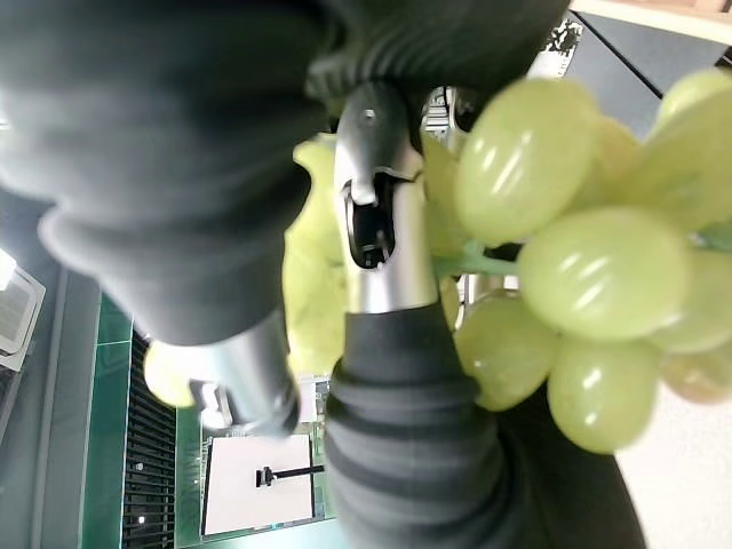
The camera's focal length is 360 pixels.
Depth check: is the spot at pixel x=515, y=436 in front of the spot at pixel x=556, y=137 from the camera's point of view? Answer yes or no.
No.

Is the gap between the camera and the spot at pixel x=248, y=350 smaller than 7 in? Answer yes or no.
Yes.

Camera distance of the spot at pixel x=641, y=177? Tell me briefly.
Roughly 3.1 in from the viewpoint.

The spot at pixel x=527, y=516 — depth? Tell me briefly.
It's 3.6 in away.

